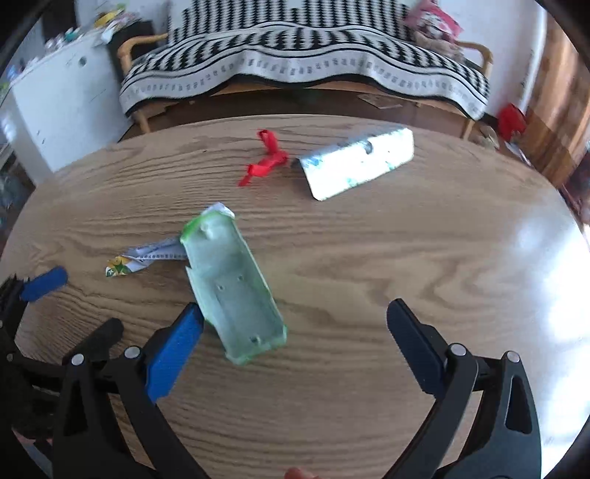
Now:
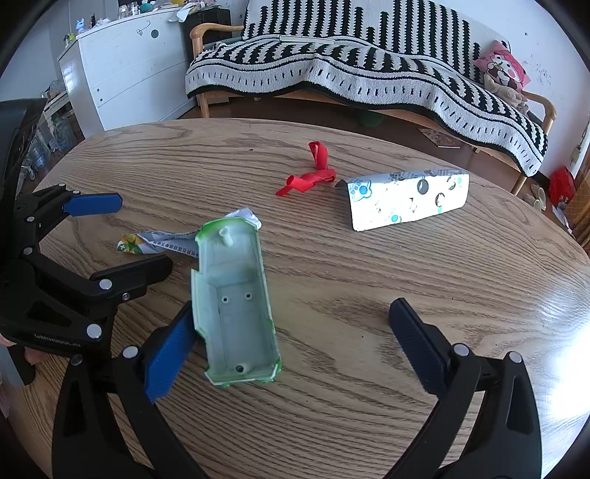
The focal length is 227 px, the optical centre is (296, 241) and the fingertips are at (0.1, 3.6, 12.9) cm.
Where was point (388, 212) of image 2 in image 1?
[343, 178]
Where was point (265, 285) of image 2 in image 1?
[255, 264]
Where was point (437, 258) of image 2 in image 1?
[398, 207]
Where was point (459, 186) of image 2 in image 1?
[404, 142]
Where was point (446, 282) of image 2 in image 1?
[411, 225]
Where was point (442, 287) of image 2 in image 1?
[408, 230]
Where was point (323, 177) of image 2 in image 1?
[278, 159]
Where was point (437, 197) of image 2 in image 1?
[386, 155]
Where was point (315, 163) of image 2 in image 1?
[267, 149]
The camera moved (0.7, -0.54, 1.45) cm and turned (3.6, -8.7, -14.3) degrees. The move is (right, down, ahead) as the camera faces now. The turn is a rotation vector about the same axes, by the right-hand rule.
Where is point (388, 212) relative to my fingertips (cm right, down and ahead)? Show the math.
Same point in image 1: (343, 178)
Lens distortion: small
Corrected for the turn = (343, 178) rotated by (-3.6, 8.7, 14.3) degrees = (392, 209)
Shift in x = 392 - 388 = 4 px, too small to triangulate
Depth ≈ 14.4 cm
Right of the camera ≈ 6.2 cm
Down from the camera ≈ -2.0 cm
Offset = (right, down, depth) - fingertips = (6.2, -2.0, 14.4) - (0.1, 3.6, 12.9) = (6.1, -5.6, 1.5) cm
Between the fingers? no
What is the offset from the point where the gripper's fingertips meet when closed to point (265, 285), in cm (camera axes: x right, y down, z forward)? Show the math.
Same point in image 1: (255, 264)
Lens distortion: small
Corrected for the turn = (255, 264) rotated by (-3.6, 8.7, 14.3) degrees = (283, 271)
Shift in x = 283 - 265 = 18 px
Pixels from centre = 283 - 296 = -13 px
Depth = (focal length · move right - pixels from centre · move ahead) / shift = (227 · 0.7 - (-13) · 1.45) / 18 = (158.9 - (-18.85)) / 18 = 177.75 / 18 = 9.9 cm
Right of the camera = (x - centre x) · depth / focal length = (265 - 296) · 9.9 / 227 = -1.4 cm
Down from the camera = (y - centre y) · depth / focal length = (285 - 241) · 9.9 / 227 = 1.9 cm
Offset = (right, down, depth) - fingertips = (-1.4, 1.9, 9.9) - (0.1, 3.6, 12.9) = (-1.5, -1.7, -3.0) cm
Between the fingers? no
